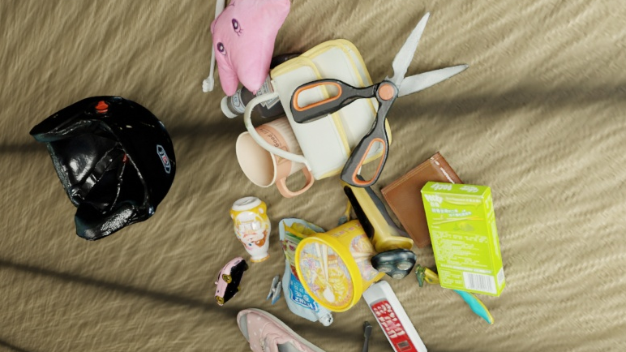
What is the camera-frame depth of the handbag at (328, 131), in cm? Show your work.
Edge pixels: (243, 113), (377, 112)
True span across the line of sight ~ 17.9 cm
Span in pixels = sqrt((377 - 243)**2 + (113 - 112)**2) = 134 px
Focal length ~ 740 px
Depth = focal length * true span / span in pixels = 740 * 17.9 / 134 = 98.9 cm
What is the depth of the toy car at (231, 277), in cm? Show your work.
Edge pixels: (239, 256), (219, 305)
True span across the line of sight ~ 10.0 cm
Span in pixels = sqrt((239 - 219)**2 + (305 - 256)**2) = 53 px
Depth = focal length * true span / span in pixels = 740 * 10.0 / 53 = 139.6 cm
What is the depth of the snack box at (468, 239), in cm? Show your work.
Edge pixels: (454, 183), (472, 293)
True span across the line of sight ~ 14.1 cm
Span in pixels = sqrt((472 - 454)**2 + (293 - 183)**2) = 111 px
Depth = focal length * true span / span in pixels = 740 * 14.1 / 111 = 94.0 cm
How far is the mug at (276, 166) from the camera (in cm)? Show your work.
Edge pixels: (258, 125), (290, 197)
True span across the line of sight ~ 11.5 cm
Span in pixels = sqrt((290 - 258)**2 + (197 - 125)**2) = 79 px
Depth = focal length * true span / span in pixels = 740 * 11.5 / 79 = 107.7 cm
